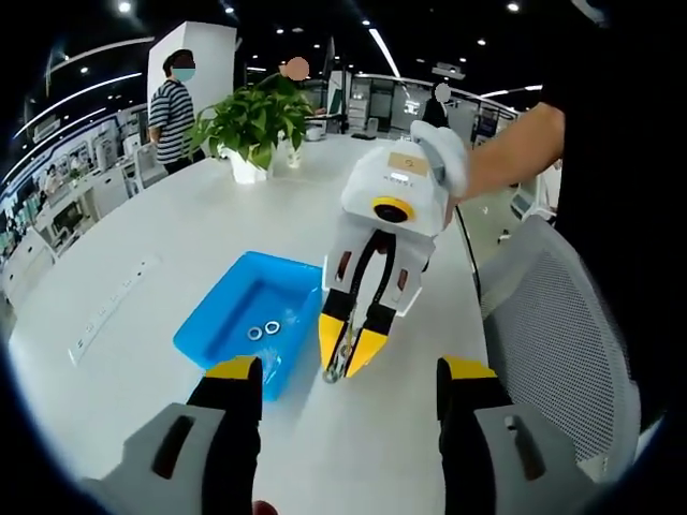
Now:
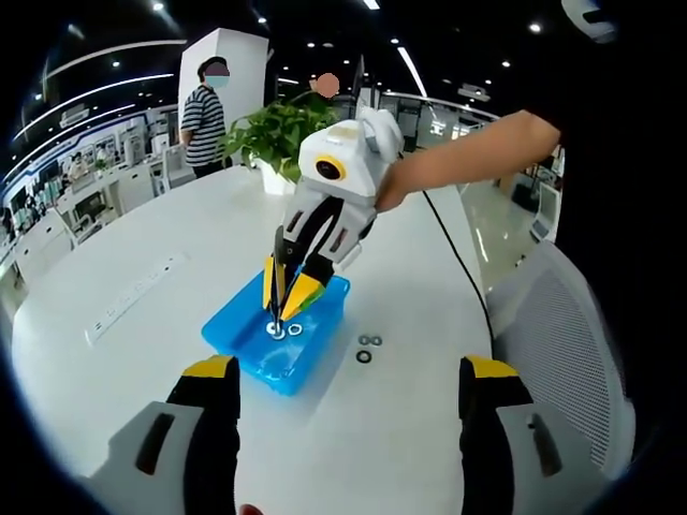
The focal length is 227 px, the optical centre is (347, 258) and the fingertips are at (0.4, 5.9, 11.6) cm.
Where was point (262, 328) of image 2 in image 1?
[238, 331]
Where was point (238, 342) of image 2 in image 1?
[214, 348]
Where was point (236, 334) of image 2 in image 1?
[210, 339]
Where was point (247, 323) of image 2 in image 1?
[221, 326]
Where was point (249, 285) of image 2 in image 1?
[219, 284]
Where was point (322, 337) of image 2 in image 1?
[301, 332]
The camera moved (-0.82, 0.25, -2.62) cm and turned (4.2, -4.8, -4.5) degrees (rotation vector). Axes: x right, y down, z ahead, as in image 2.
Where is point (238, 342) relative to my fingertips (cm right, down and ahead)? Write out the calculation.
Match in image 1: (214, 348)
Lens distortion: too large to triangulate
Estimated depth ≈ 25.3 cm
Right of the camera ≈ -13.9 cm
Down from the camera ≈ 10.8 cm
Offset = (right, down, depth) - fingertips = (-13.9, 10.8, 25.3) - (0.4, 5.9, 11.6) = (-14.3, 4.9, 13.7) cm
Would closing now pinch that exact spot? no
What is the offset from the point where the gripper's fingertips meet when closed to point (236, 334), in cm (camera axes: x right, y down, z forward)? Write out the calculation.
Match in image 1: (210, 339)
Lens distortion: too large to triangulate
Estimated depth ≈ 25.8 cm
Right of the camera ≈ -14.4 cm
Down from the camera ≈ 9.8 cm
Offset = (right, down, depth) - fingertips = (-14.4, 9.8, 25.8) - (0.4, 5.9, 11.6) = (-14.8, 3.9, 14.2) cm
Would closing now pinch that exact spot? no
